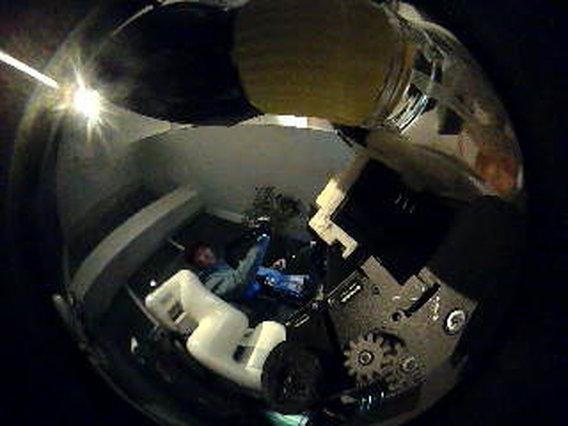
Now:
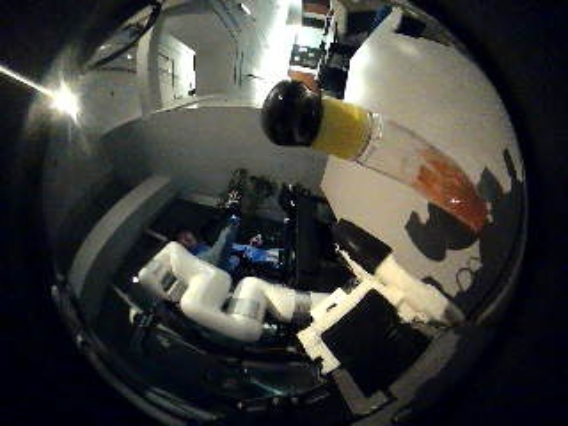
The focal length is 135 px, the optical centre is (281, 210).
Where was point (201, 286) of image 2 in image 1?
[211, 330]
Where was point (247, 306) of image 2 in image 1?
[262, 357]
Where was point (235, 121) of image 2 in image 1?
[262, 139]
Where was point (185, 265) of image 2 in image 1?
[195, 300]
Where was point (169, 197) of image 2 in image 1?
[194, 211]
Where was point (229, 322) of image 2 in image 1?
[241, 375]
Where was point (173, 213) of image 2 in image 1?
[198, 226]
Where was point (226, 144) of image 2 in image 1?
[254, 162]
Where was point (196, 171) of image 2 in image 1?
[223, 187]
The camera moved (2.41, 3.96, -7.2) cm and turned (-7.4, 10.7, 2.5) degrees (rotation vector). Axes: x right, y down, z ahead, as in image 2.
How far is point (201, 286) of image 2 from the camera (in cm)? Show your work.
In image 1: (211, 330)
Lens distortion: too large to triangulate
Depth by eye ≈ 25.7 cm
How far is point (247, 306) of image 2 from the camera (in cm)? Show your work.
In image 1: (262, 357)
Lens distortion: too large to triangulate
Depth by eye ≈ 26.0 cm
